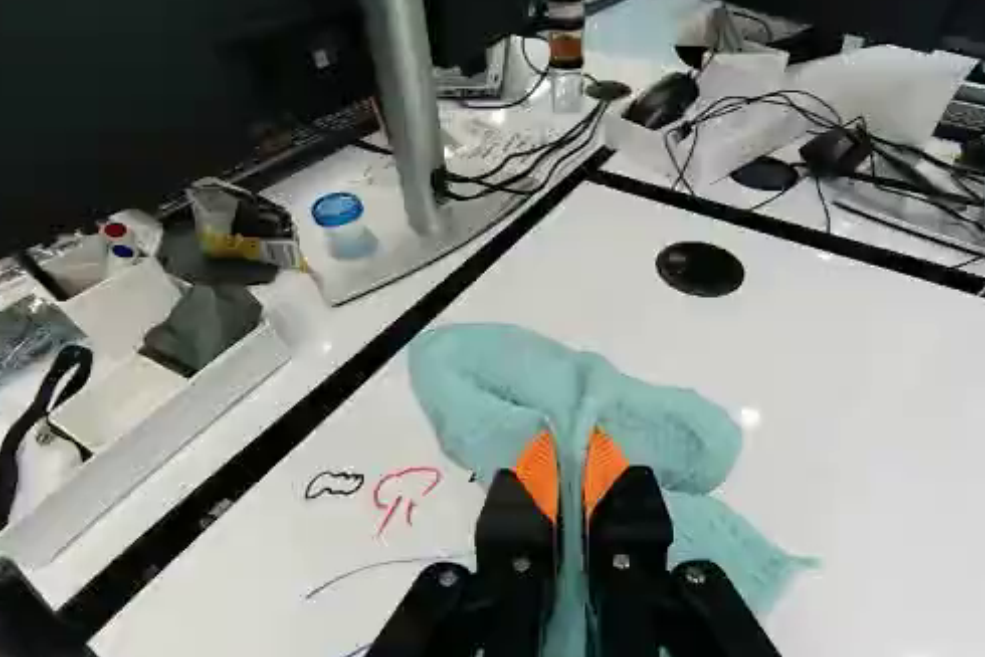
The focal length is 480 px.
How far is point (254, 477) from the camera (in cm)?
39.2
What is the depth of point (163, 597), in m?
0.280
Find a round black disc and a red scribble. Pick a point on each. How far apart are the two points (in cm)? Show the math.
Round black disc: pixel (694, 268), depth ≈ 49.1 cm
Red scribble: pixel (403, 473), depth ≈ 33.7 cm
Offset in the image plane ≈ 30.3 cm
Depth offset = 49.1 - 33.7 = 15.4 cm
Distance = √(offset in the image plane² + depth offset²) = √(30.3² + 15.4²) = 34.0 cm
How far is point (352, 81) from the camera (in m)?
0.505
